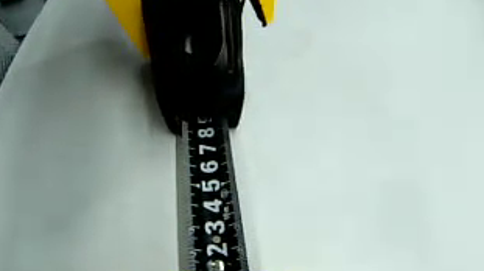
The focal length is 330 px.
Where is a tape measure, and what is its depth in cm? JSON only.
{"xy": [215, 262], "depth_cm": 11.9}
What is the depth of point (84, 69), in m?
0.218
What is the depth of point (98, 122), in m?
0.185
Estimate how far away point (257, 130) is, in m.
0.177
